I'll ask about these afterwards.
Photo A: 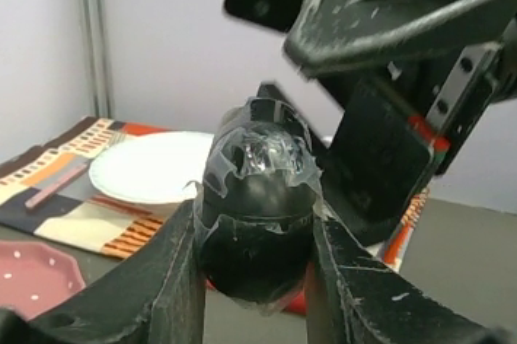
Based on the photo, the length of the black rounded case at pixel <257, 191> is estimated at 1.8 inches.
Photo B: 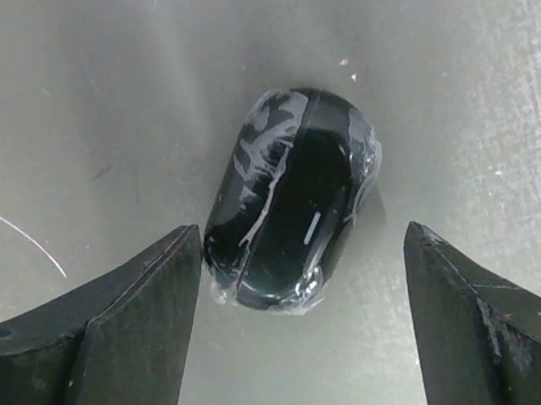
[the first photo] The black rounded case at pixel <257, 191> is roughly 0.9 inches across.
